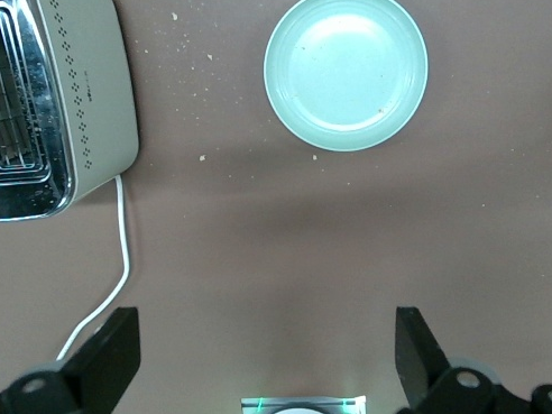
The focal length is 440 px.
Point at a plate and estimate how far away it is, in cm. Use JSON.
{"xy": [346, 54], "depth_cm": 54.0}
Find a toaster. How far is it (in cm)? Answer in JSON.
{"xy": [35, 31], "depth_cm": 37.9}
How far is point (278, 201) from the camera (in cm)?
59.8
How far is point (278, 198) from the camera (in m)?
0.596
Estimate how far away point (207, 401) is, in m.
0.687
